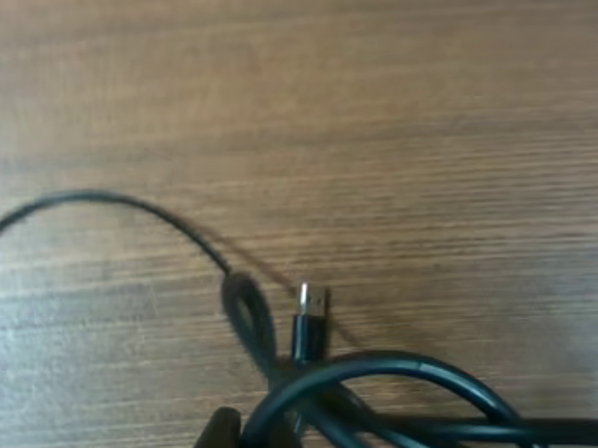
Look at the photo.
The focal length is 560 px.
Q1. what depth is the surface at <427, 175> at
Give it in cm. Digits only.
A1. 23.8

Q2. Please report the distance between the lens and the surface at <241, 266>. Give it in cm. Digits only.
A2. 22.4

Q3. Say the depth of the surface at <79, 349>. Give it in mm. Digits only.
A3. 213

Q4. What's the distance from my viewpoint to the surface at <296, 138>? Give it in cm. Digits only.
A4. 23.8

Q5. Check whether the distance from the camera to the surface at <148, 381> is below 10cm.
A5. no

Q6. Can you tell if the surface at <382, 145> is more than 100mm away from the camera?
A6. yes

